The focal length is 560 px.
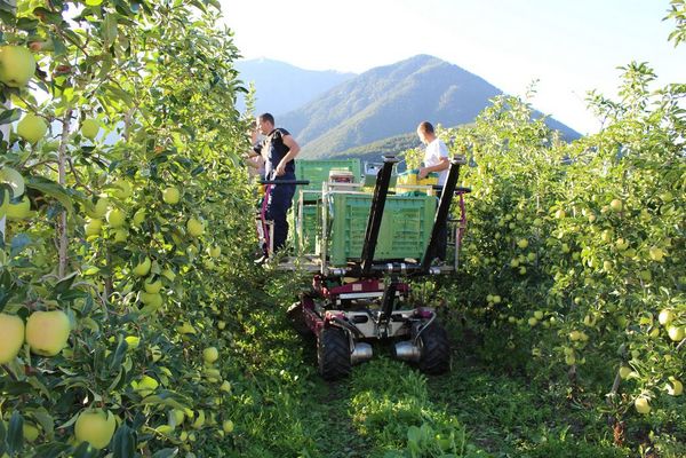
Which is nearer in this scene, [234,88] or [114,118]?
[114,118]

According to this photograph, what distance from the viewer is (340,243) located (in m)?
5.25

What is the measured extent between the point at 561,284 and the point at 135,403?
3.64 meters

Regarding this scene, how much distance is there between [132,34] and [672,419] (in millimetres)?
3964

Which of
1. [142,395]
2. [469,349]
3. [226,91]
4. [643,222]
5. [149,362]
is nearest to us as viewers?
[142,395]

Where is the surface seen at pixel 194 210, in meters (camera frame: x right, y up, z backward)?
(-0.62, 0.08, -2.35)

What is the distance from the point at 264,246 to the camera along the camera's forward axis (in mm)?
6094

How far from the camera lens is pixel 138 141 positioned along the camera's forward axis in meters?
2.18

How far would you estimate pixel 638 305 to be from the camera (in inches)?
141

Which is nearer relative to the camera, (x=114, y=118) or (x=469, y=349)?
(x=114, y=118)

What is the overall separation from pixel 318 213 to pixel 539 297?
2.30m

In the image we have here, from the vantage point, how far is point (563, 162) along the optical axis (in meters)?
5.75

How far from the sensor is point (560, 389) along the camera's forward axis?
14.6ft

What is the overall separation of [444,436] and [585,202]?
1836 mm

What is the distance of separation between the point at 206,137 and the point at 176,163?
35.8 inches

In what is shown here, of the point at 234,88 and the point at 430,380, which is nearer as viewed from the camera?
the point at 234,88

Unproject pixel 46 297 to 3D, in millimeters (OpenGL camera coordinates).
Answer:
(-595, -136, -1120)

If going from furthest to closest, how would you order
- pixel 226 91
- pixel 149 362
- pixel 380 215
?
pixel 380 215
pixel 226 91
pixel 149 362

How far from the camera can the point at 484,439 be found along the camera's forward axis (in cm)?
418

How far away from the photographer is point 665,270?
11.6ft

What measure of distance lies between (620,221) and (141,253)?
304 cm

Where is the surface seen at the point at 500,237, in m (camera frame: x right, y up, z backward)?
(1.67, -0.09, -5.93)

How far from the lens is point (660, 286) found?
346 cm
